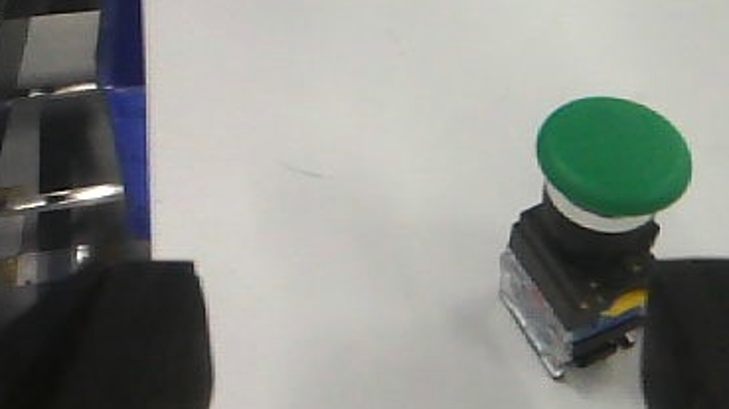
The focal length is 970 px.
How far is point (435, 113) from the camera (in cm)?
35.0
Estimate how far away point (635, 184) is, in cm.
22.9
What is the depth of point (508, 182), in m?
0.325
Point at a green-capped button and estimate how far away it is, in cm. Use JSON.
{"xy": [611, 153], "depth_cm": 23.6}
